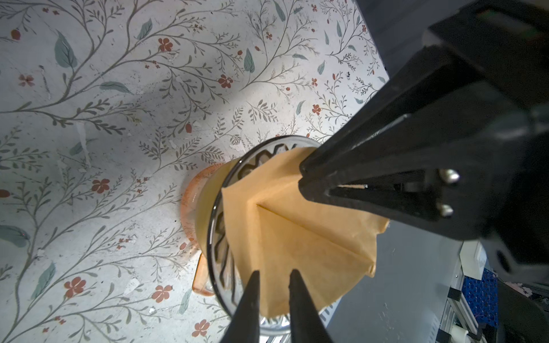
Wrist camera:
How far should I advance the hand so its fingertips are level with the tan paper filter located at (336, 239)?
0.041 m.
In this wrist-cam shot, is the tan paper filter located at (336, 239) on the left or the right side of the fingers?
Right.
